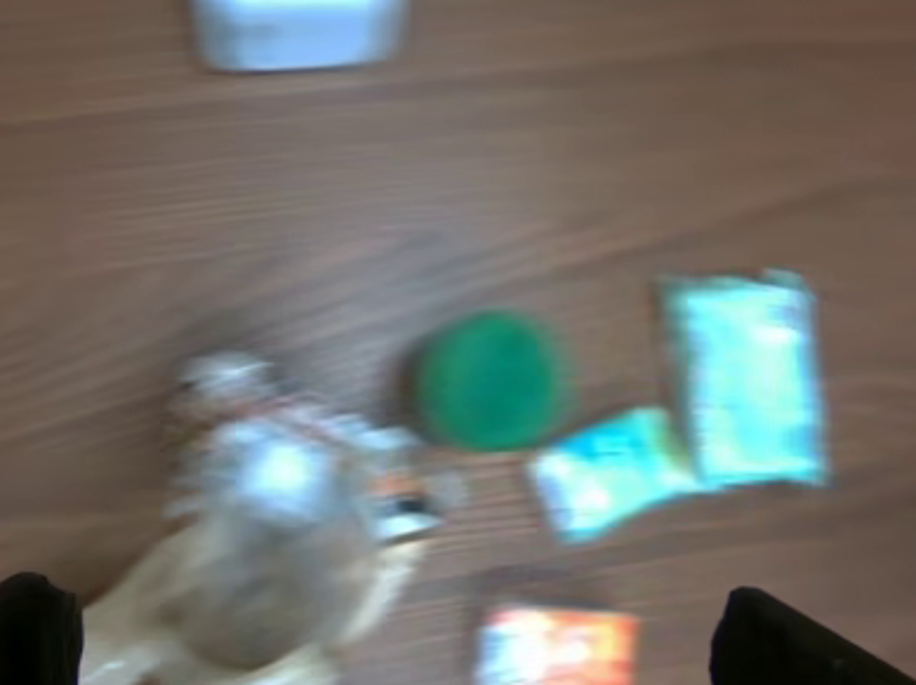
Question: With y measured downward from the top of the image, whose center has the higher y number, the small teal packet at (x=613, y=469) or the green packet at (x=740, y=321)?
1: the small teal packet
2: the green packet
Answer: 1

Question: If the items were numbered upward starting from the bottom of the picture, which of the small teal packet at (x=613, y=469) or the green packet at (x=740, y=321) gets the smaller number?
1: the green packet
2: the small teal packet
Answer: 2

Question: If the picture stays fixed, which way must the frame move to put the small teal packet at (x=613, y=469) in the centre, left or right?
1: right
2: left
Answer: 1

